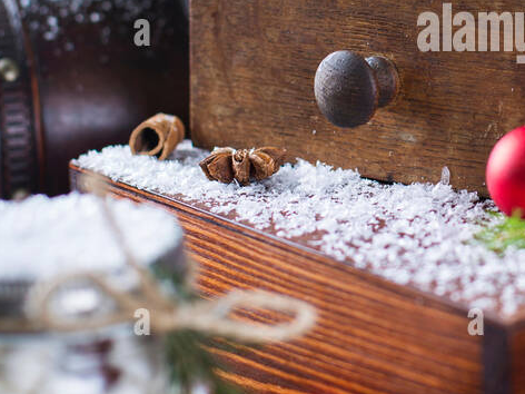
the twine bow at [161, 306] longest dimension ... 0.085m.
